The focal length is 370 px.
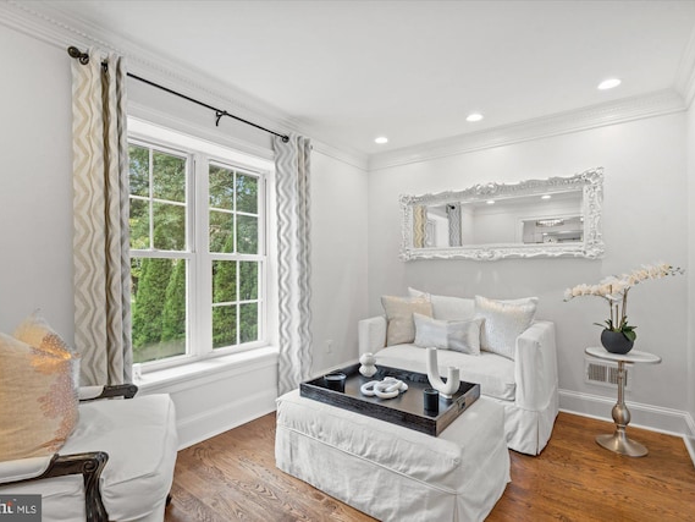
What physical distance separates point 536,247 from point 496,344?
39.6 inches

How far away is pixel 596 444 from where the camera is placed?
261cm

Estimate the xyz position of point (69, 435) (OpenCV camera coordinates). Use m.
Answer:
(-1.09, 0.69, 1.45)

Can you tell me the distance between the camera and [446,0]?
1882mm

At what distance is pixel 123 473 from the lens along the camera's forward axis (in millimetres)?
1330

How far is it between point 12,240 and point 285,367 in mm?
2112

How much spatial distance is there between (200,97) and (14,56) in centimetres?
105

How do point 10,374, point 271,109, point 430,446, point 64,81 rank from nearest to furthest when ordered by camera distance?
point 10,374 → point 430,446 → point 64,81 → point 271,109

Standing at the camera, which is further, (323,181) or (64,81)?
(323,181)

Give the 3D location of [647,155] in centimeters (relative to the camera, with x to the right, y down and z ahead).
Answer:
(239, -84, 294)

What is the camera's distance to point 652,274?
252 centimetres

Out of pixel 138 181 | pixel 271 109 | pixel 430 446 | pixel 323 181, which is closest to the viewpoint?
pixel 430 446

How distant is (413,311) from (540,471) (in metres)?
1.62

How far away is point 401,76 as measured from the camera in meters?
2.62

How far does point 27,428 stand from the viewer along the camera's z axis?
129 centimetres

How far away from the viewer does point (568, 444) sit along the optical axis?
2625 mm

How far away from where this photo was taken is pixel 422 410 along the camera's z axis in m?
1.92

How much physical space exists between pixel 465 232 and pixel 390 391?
2.21 m

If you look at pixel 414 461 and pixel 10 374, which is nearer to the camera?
pixel 10 374

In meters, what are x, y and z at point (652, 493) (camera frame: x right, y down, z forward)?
(1.70, 1.29, 2.05)

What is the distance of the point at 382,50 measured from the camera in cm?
231

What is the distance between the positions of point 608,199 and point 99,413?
149 inches

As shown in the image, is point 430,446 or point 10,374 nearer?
point 10,374
